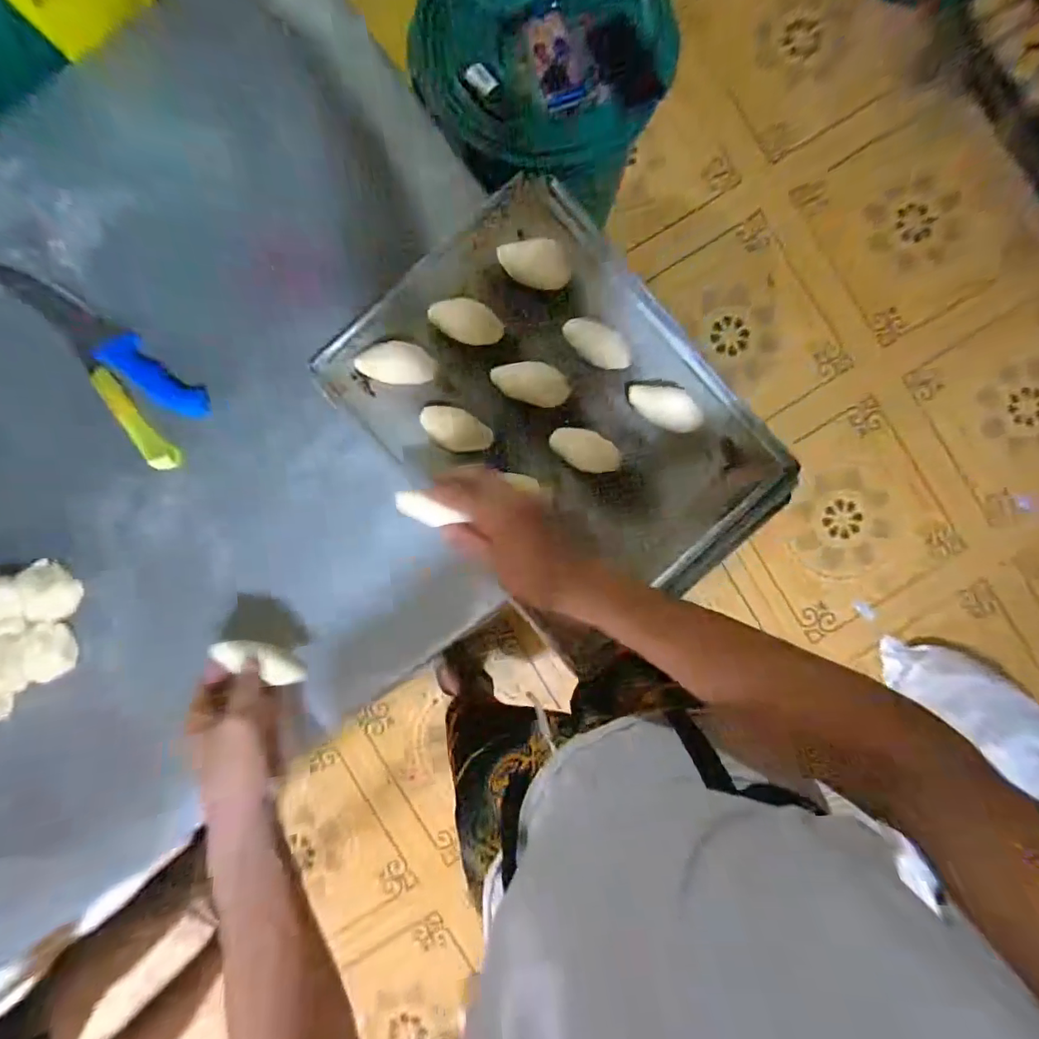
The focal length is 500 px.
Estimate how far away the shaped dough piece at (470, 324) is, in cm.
54.3
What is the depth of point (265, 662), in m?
0.475
